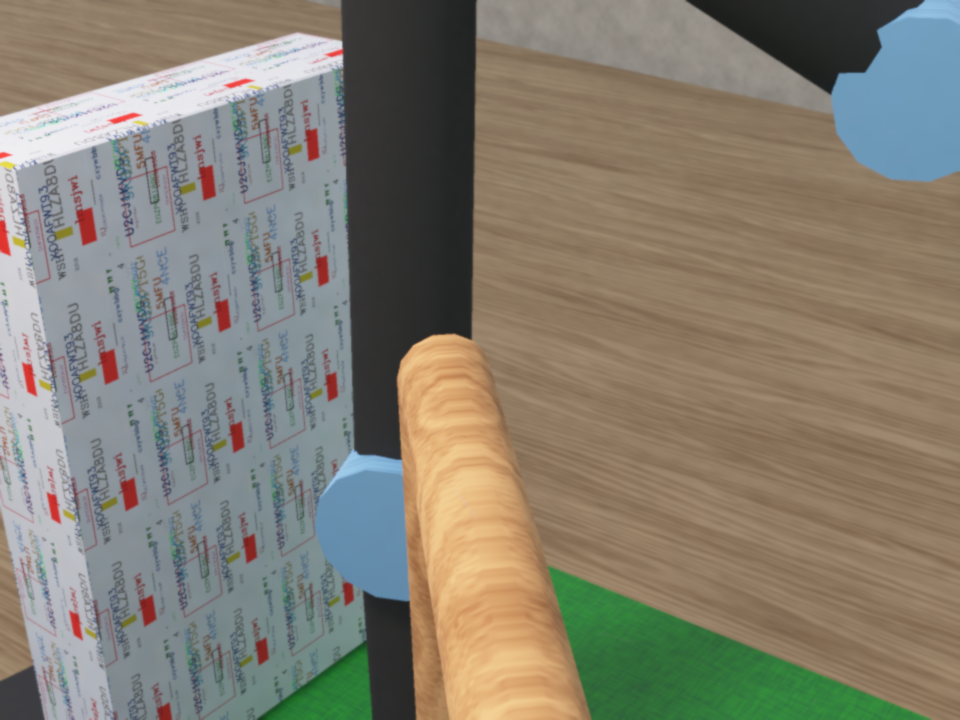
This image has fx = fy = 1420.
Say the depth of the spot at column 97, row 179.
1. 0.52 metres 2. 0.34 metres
1
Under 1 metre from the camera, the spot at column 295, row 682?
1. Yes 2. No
1
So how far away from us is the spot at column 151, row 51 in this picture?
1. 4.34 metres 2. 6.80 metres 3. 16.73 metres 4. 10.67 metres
1
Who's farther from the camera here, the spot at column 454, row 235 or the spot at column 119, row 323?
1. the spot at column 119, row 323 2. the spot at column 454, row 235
1
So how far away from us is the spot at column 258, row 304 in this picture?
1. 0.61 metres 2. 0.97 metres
1
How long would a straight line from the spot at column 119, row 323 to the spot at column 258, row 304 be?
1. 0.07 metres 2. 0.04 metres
1
